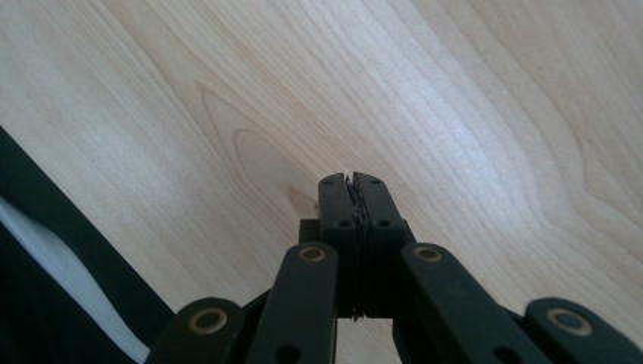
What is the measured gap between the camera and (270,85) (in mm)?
173

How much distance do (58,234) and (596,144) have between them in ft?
1.20

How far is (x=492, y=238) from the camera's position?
0.591ft

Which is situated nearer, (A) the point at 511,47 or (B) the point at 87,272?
(A) the point at 511,47

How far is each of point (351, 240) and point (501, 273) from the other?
14.2cm

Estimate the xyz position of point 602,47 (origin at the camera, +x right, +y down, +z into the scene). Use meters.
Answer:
(0.142, -0.067, 0.164)

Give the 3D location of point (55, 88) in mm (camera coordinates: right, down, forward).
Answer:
(-144, -50, 178)

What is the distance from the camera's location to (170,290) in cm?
19.1

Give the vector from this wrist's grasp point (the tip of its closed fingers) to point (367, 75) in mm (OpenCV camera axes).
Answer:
(15, -62, 58)

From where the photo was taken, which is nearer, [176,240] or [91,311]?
[176,240]

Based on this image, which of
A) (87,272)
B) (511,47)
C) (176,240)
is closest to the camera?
(511,47)

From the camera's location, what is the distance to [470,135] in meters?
0.17

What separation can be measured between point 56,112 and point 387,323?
0.22 m

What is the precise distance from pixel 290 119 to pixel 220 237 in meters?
0.08

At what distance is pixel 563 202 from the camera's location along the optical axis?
0.18 m

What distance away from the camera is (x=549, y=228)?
7.01 inches

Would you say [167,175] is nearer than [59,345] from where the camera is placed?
Yes

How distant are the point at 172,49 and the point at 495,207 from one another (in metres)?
0.19

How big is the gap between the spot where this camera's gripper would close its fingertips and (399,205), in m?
0.07

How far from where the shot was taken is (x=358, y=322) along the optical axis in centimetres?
18.9

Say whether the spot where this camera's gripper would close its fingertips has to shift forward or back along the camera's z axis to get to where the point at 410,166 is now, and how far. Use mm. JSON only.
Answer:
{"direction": "forward", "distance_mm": 64}

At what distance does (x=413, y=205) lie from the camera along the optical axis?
179mm

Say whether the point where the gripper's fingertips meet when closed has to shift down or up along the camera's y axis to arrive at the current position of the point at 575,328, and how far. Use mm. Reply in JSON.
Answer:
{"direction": "down", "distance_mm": 17}

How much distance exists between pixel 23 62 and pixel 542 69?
27.3 cm

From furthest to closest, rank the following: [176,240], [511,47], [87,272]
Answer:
[87,272] → [176,240] → [511,47]

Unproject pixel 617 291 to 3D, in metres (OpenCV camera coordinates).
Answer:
(0.165, 0.061, 0.182)

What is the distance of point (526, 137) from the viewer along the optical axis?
17.2cm
